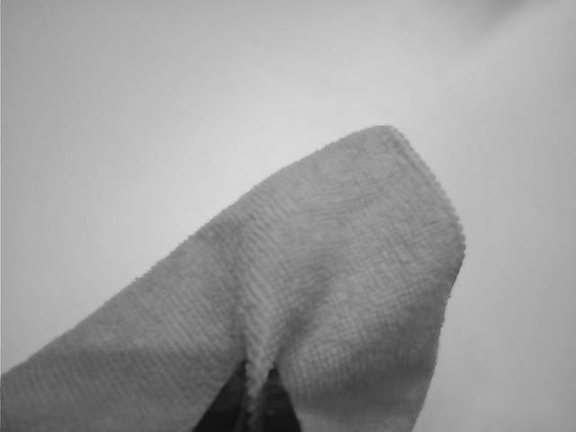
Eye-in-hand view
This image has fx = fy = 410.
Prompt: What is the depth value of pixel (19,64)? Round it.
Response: about 12 inches

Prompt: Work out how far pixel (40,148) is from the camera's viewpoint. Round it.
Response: about 11 inches

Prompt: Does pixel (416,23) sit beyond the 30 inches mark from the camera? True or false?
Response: false

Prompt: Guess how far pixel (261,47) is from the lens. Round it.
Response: about 13 inches

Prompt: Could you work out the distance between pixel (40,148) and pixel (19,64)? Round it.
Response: about 3 inches

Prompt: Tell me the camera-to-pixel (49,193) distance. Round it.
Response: about 10 inches

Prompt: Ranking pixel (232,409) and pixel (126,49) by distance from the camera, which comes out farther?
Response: pixel (126,49)

